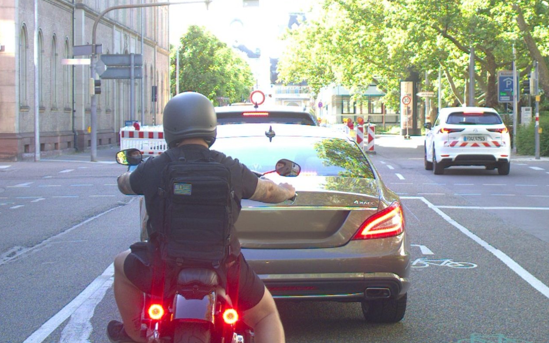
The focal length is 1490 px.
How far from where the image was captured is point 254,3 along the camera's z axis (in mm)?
51667

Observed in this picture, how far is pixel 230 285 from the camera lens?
6.95 metres

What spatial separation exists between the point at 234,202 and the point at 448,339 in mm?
3907

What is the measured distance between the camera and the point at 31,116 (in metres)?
48.8

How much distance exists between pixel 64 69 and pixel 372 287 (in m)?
46.8

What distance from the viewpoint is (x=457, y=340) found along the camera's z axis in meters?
10.2

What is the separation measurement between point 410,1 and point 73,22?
20257mm

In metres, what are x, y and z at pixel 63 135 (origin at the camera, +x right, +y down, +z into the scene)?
(-7.73, -1.30, 54.75)

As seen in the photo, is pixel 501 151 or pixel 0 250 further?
pixel 501 151

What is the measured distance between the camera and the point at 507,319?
11171 mm

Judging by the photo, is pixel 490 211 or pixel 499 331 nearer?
pixel 499 331

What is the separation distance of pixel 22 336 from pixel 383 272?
8.67ft

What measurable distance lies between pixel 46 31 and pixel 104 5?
12404 millimetres

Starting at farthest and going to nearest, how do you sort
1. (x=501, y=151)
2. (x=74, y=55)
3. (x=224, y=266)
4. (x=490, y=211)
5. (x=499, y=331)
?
1. (x=74, y=55)
2. (x=501, y=151)
3. (x=490, y=211)
4. (x=499, y=331)
5. (x=224, y=266)

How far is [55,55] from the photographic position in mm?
53968

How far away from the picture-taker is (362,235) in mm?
9656

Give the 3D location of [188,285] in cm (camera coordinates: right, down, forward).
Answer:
(-38, 50, 665)

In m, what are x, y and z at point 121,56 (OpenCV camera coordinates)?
(-6.63, -4.96, 64.81)

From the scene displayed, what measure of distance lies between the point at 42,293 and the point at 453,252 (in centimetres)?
521

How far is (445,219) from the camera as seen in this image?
21.6 m

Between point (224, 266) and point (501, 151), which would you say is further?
point (501, 151)

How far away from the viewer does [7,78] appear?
48234 millimetres

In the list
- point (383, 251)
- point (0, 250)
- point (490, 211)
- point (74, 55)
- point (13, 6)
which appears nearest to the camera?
point (383, 251)
